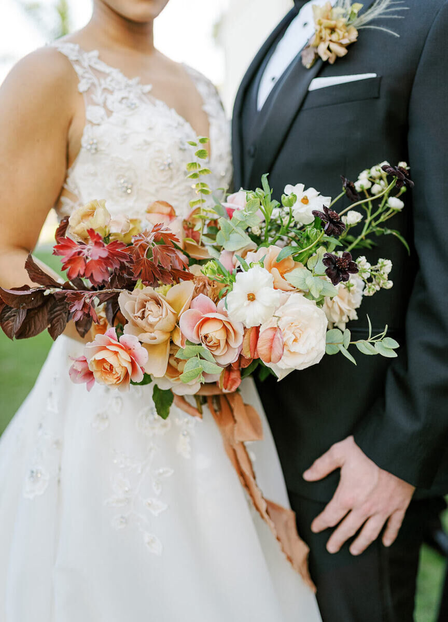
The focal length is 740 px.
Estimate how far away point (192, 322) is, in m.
0.81
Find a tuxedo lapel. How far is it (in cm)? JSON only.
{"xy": [246, 86], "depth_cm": 116.3}
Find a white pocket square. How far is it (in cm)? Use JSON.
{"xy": [337, 80], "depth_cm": 101.8}
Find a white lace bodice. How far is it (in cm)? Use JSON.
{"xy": [137, 141], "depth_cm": 104.3}
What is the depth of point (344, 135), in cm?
101.1
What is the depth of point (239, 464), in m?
1.00
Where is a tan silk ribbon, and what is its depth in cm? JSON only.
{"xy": [234, 441], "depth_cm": 100.1}
